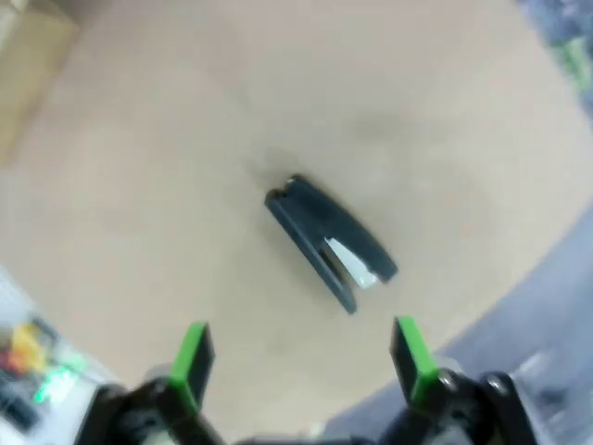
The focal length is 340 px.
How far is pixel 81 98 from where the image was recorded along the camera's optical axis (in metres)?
0.24

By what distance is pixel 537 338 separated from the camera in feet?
3.84

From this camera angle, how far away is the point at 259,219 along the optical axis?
0.28 metres

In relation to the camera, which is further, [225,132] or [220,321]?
[220,321]

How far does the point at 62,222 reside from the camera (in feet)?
0.92

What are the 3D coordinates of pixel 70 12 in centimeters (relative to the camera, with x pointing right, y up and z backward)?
(-20.7, 19.8, -20.9)

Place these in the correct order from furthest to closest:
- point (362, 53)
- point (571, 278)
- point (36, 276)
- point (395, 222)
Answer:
point (571, 278)
point (36, 276)
point (395, 222)
point (362, 53)

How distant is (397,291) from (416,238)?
0.05m

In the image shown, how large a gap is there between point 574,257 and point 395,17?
1.43 metres

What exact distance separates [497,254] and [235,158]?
0.839 feet

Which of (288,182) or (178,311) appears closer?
(288,182)

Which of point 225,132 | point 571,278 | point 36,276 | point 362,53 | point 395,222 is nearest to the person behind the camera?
point 362,53

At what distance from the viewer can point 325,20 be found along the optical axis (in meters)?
0.22

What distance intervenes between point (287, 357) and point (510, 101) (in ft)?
1.05

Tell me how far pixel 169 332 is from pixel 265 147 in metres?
0.21

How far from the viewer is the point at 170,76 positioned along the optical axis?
23.6 centimetres

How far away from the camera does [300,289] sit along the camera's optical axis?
299 mm

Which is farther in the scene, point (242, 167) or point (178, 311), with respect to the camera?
point (178, 311)

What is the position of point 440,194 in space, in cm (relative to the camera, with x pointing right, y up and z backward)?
(12.1, 3.0, -26.6)

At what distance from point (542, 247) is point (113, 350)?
484 mm

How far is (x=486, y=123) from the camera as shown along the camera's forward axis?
243 mm

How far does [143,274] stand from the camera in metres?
0.30

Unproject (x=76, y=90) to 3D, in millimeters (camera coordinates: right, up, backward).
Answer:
(-198, 124, -237)
